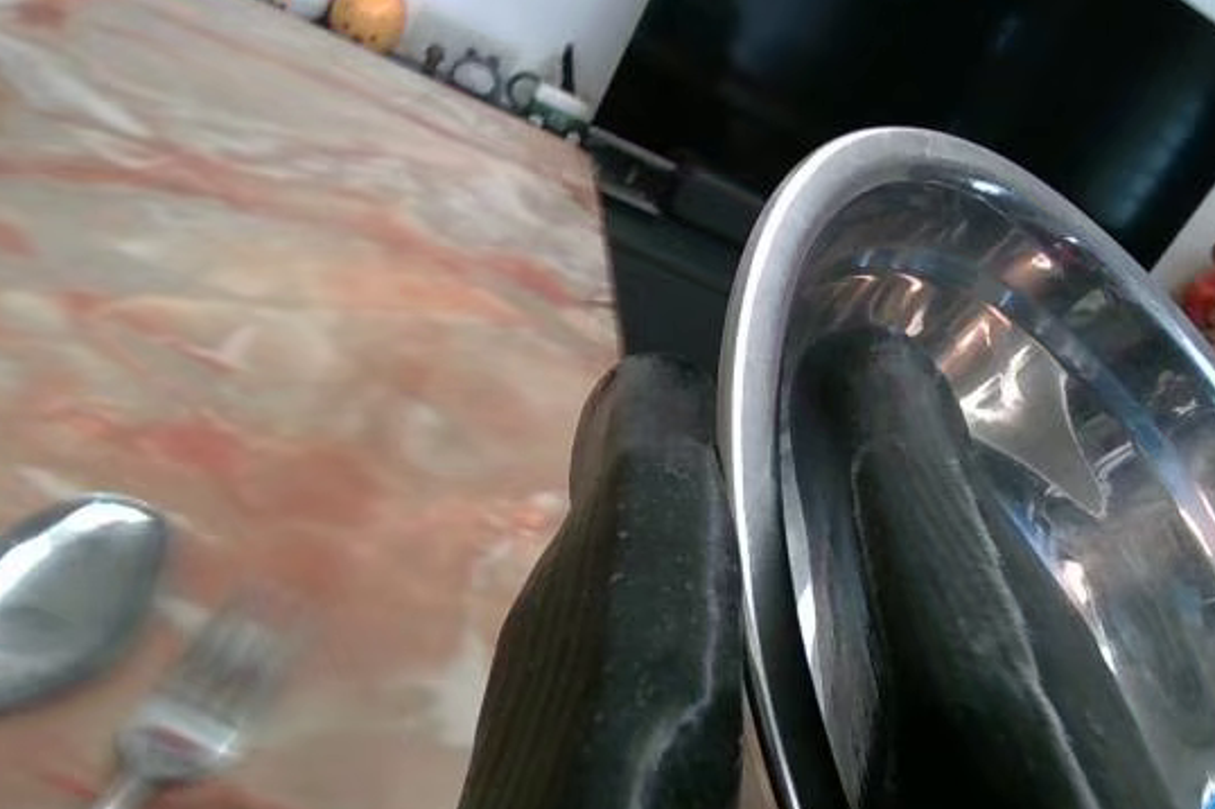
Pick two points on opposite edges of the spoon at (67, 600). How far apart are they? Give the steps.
True size ~ 4.4 cm
Endpoints: (67, 505), (67, 688)
Apparent size = 688 - 505 = 183 px
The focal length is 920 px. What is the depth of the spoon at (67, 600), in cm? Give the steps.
Distance = focal length * true size / apparent size = 920 * 4.4 / 183 = 22.1 cm
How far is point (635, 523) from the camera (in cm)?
6.5
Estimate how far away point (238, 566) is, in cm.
26.5
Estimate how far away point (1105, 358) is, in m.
0.172
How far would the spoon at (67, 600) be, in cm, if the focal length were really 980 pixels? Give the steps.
Distance = focal length * true size / apparent size = 980 * 4.4 / 183 = 23.6 cm
